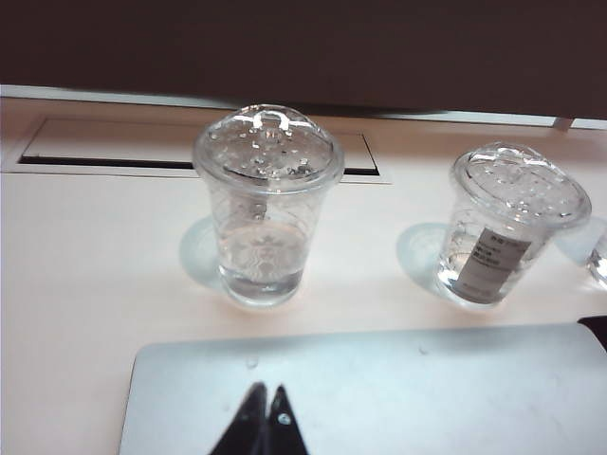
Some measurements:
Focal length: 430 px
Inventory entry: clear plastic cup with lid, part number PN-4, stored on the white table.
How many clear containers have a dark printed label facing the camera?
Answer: One
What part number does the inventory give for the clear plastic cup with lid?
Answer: The inventory lists its part number as PN-4.
How much distance separates the camera from the cup at pixel (x=266, y=203)? A rough figure will do.
Answer: It's 25 cm away.
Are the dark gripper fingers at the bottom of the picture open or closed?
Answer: Closed, or nearly so
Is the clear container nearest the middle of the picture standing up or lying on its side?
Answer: Standing upright
